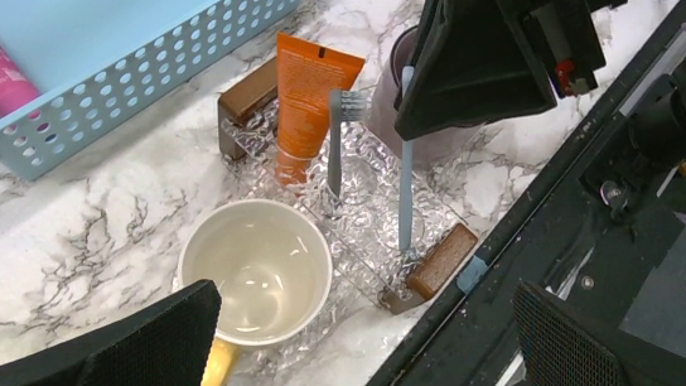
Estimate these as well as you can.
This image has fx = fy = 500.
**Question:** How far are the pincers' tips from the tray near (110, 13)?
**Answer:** around 38.2 centimeters

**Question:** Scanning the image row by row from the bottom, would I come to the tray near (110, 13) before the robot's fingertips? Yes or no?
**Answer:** no

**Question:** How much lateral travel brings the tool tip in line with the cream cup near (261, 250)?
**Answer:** left: 7.7 centimeters

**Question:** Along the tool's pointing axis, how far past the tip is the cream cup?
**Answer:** around 12.1 centimeters

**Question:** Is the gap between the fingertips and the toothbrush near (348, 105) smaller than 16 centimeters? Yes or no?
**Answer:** yes

